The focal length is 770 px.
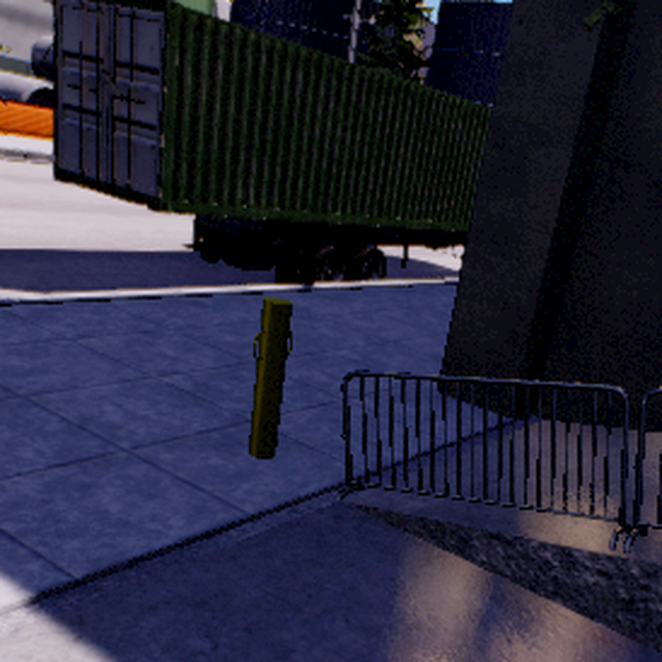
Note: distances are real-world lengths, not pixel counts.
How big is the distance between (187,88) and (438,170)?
19.9 ft

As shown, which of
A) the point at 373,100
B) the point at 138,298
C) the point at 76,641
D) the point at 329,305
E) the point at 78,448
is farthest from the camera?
the point at 373,100

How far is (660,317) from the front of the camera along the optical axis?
24.1 ft

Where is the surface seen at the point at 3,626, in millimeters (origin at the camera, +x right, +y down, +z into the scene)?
(-1534, 1421, 3726)

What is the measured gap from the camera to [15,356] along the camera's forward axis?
24.8 feet

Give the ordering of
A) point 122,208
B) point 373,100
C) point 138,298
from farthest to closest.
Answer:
point 122,208 → point 373,100 → point 138,298

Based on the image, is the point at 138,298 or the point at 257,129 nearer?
the point at 138,298

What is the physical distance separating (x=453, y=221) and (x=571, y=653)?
13.3 m

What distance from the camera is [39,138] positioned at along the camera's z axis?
103 ft

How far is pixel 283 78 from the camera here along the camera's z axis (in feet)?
40.3

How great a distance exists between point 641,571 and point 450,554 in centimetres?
131

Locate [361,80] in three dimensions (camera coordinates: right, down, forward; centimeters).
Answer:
(61, -379, 1351)

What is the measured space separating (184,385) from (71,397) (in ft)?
3.45

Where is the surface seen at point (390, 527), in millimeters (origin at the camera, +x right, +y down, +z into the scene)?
(413, 1370, 5210)

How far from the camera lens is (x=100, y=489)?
5175 mm

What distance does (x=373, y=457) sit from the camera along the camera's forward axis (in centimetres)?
633

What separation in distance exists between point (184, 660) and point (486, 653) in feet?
5.14

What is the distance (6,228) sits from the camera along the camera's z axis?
594 inches

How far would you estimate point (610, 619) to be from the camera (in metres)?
4.23

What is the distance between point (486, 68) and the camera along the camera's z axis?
5770 centimetres

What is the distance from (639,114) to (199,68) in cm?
593

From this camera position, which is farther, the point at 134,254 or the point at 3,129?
the point at 3,129

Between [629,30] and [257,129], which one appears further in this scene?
[257,129]
